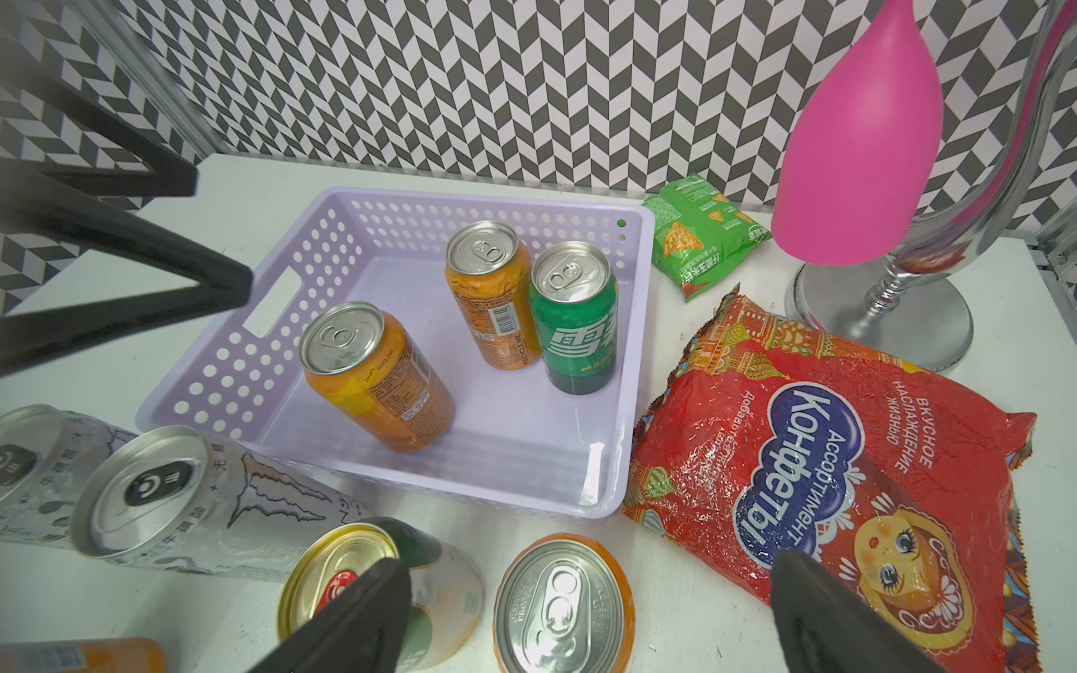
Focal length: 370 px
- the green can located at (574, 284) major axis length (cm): 12.2
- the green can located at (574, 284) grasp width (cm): 6.0
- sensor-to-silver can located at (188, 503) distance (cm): 16.2
